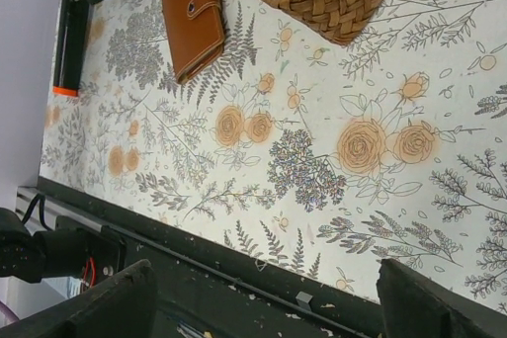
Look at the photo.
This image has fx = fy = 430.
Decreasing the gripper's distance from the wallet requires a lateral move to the left.
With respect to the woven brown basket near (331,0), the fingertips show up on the left side of the frame.
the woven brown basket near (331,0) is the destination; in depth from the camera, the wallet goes closer
